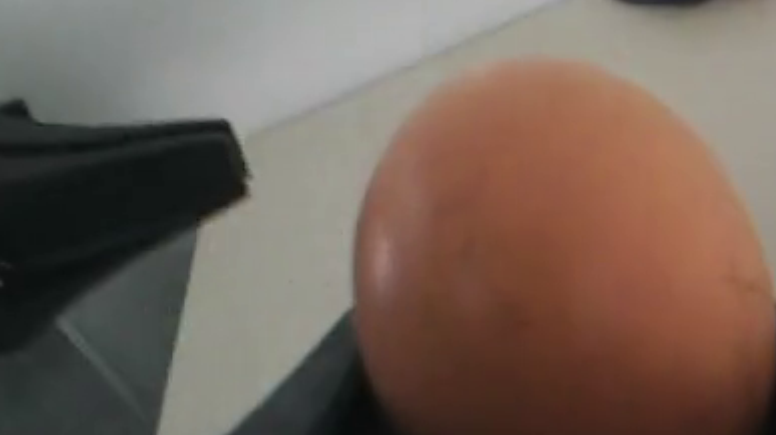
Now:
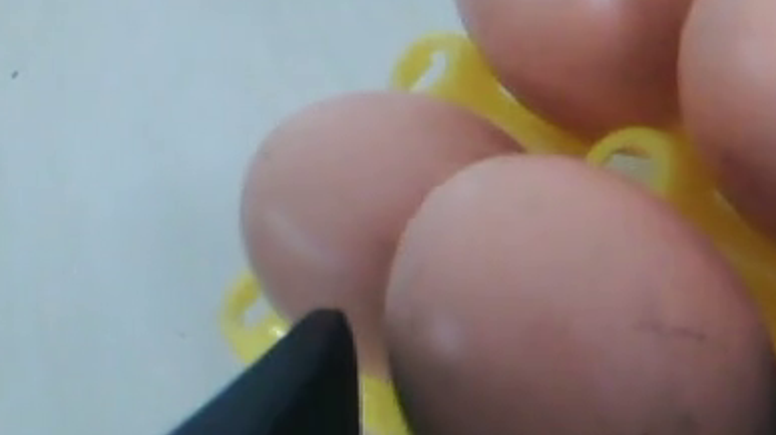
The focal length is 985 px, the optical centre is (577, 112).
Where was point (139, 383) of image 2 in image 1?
out of view
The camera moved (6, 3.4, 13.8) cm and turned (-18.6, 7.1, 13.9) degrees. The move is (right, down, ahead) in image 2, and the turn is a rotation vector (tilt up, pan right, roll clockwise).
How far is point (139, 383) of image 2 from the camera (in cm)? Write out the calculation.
Match in image 1: out of view, so can't triangulate
Depth ~ 23.4 cm
